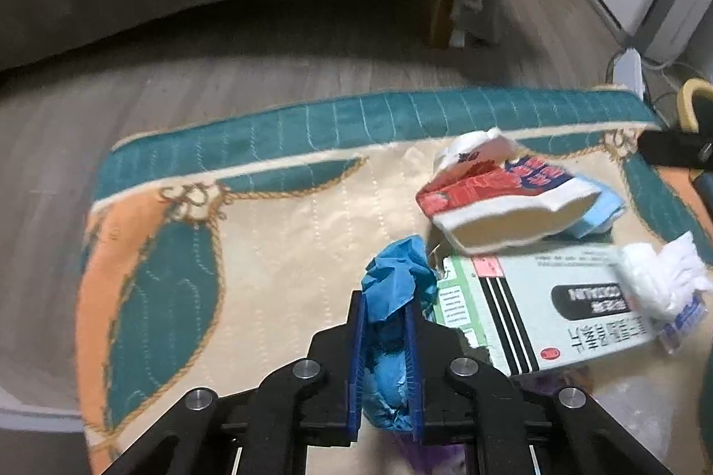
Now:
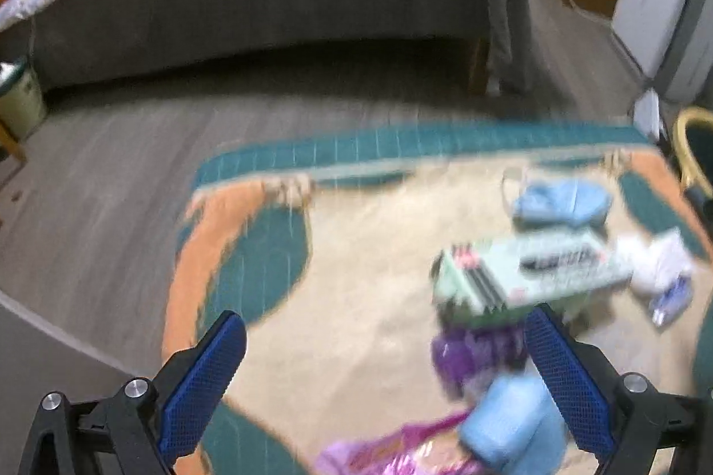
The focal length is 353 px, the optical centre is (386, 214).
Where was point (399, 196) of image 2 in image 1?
[339, 197]
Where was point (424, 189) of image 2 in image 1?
[373, 184]
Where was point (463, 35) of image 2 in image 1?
out of view
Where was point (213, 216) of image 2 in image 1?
[110, 239]
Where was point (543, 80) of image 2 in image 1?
[513, 32]
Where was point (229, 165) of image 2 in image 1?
[127, 165]
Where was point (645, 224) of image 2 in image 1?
[655, 228]
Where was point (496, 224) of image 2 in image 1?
hidden
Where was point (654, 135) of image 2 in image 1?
[641, 97]
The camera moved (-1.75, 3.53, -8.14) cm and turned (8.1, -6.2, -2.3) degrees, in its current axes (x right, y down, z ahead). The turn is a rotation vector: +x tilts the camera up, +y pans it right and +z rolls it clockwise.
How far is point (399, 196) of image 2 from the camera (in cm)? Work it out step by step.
In image 1: (339, 197)
Lens distortion: small
With the camera's turn undone = (339, 197) rotated by (-8.1, 6.2, 2.3) degrees = (377, 246)
Shift in y = 246 - 196 = 50 px
Pixels from centre = 246 - 214 = 32 px
Depth = (focal length · move down - pixels from centre · move ahead) / shift = (353 · 3.53 - 32 · (-8.14)) / 50 = (1246.09 - (-260.48)) / 50 = 1506.57 / 50 = 30.1 cm
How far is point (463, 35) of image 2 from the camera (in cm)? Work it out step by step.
In image 1: out of view, so can't triangulate
Depth by eye ≈ 63.9 cm
